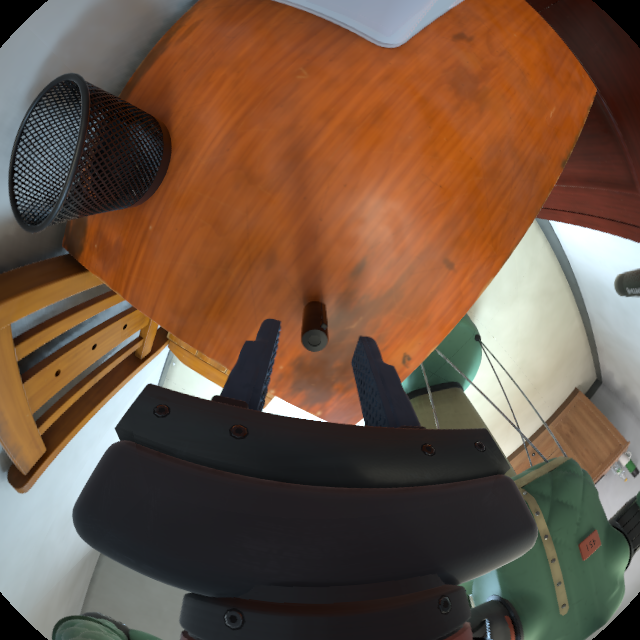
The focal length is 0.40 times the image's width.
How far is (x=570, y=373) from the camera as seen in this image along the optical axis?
4.243 ft

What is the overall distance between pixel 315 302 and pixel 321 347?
0.04 meters

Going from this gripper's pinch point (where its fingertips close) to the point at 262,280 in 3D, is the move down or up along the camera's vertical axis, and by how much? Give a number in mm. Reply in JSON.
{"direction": "up", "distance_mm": 43}

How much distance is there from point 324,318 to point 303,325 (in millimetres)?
14

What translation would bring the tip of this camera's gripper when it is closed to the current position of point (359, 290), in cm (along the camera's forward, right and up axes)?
(3.8, 3.1, 3.6)

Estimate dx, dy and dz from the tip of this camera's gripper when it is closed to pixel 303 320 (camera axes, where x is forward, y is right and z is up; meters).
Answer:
(0.018, -0.010, 0.013)

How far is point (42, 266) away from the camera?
13.2 centimetres

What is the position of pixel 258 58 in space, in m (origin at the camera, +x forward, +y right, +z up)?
(0.111, -0.046, 0.194)

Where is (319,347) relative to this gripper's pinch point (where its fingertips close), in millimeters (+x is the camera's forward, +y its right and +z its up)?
(3, 1, -4)

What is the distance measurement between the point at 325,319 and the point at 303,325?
0.01 metres

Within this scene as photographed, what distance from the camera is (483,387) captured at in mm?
1258

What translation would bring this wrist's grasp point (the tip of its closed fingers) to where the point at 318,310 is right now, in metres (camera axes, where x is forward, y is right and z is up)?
(0.024, 0.000, 0.020)

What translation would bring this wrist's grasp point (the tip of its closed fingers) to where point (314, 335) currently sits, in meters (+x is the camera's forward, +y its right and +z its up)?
(0.002, -0.002, 0.004)

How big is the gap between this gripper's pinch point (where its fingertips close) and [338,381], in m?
0.09

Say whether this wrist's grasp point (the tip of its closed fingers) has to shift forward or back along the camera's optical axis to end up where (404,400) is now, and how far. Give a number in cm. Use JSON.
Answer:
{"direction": "back", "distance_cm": 5.3}

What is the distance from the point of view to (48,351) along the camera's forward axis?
20.5cm

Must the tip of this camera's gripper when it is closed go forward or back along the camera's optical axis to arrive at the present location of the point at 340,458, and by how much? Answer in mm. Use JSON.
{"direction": "back", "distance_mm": 99}

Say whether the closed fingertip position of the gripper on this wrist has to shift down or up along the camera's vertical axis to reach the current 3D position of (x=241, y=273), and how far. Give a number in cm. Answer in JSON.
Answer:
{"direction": "up", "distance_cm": 4.8}

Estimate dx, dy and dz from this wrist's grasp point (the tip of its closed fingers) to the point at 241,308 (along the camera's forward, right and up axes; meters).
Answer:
(0.042, -0.061, 0.023)

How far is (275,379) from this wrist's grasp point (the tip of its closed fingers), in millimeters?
90
